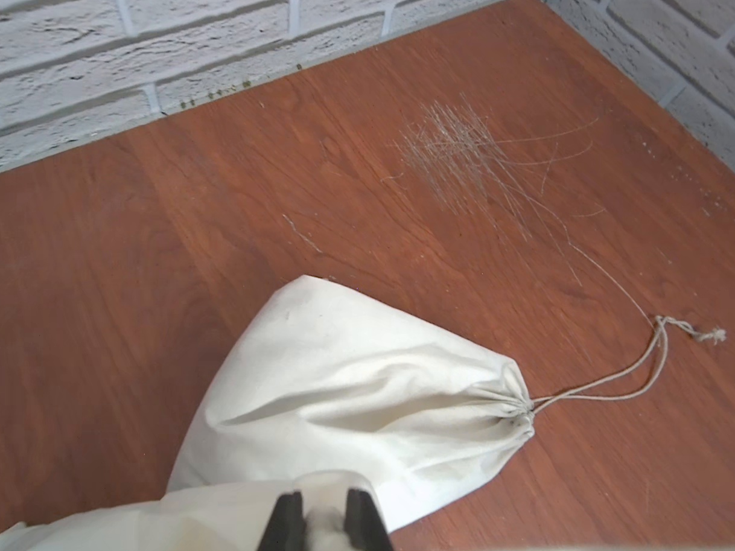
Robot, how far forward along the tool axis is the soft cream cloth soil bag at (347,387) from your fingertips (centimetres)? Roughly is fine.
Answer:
12 cm
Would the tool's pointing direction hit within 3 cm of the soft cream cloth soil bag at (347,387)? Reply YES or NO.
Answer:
NO
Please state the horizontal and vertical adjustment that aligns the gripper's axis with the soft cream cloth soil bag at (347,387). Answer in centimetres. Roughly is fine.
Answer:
right: 1 cm, down: 7 cm
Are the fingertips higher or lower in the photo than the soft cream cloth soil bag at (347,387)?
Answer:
lower
